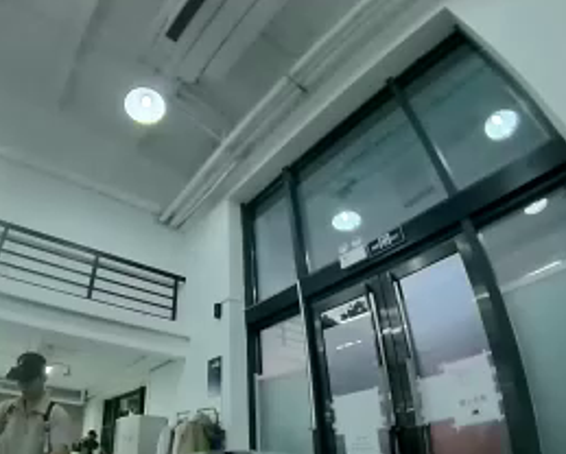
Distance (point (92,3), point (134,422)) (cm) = 535
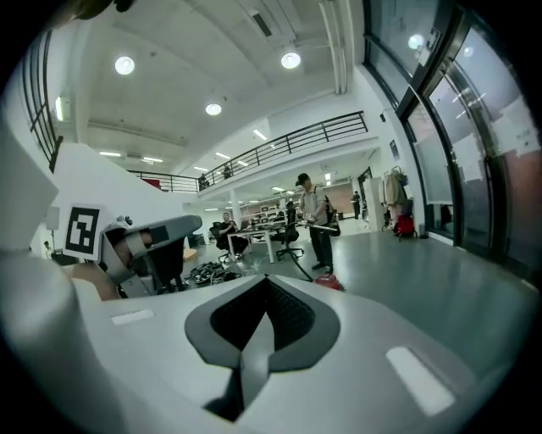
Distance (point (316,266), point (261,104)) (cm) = 542
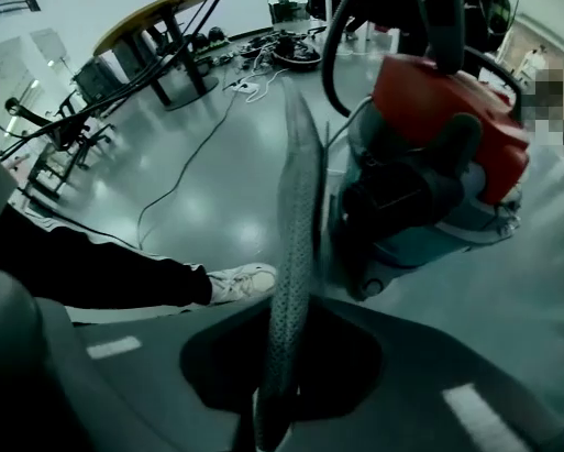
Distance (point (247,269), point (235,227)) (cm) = 18
